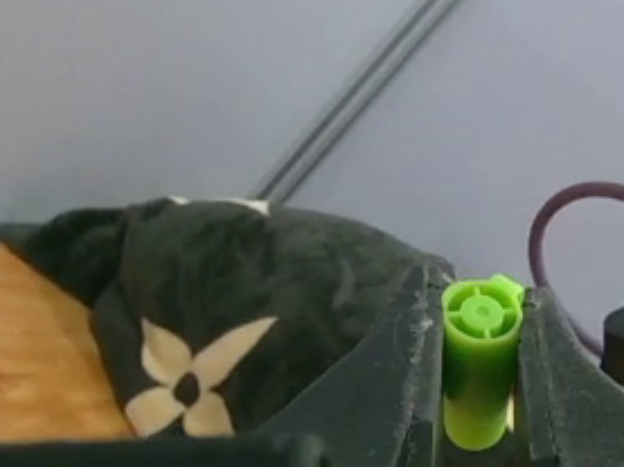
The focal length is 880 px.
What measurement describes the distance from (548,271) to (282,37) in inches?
13.76

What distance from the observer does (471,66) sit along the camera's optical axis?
93.5 centimetres

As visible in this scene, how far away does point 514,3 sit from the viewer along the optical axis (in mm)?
917

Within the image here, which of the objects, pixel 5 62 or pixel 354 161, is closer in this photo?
pixel 5 62

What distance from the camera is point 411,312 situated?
0.414ft

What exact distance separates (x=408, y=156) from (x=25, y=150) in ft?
1.276

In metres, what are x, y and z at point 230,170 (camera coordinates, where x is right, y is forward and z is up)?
(-0.082, 0.961, 0.067)

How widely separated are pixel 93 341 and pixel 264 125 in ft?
1.014

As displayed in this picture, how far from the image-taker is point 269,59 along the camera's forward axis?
2.843ft

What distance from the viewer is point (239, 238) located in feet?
2.302

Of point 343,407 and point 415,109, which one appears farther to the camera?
point 415,109

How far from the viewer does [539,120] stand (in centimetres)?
89.1

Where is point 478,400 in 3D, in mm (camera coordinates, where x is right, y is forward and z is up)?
(25, 132, -25)

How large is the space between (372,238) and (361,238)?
0.017m

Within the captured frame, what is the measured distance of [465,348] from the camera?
4.93 inches

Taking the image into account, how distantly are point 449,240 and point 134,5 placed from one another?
397mm

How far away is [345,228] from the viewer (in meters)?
0.733

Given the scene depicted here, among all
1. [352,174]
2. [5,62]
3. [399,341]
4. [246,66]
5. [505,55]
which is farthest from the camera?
[352,174]

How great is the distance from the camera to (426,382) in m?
0.103

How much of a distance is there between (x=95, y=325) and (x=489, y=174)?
1.355 ft

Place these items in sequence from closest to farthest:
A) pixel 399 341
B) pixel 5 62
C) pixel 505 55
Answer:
pixel 399 341 → pixel 5 62 → pixel 505 55

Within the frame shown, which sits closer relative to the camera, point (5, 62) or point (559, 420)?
point (559, 420)

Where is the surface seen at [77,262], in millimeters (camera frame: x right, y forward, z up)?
(-186, 767, -23)
